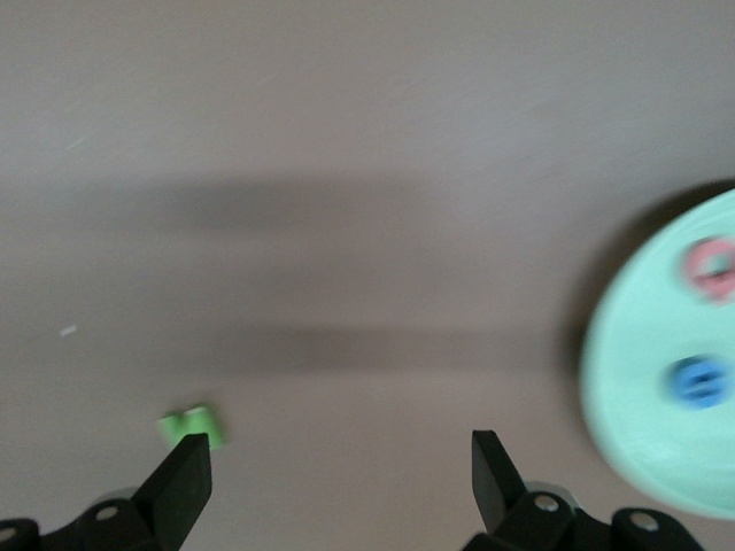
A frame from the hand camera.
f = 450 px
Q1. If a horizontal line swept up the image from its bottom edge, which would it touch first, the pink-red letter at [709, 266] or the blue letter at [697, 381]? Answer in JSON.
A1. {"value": "the blue letter"}

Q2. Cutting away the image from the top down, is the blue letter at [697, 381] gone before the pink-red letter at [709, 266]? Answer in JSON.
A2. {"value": "no"}

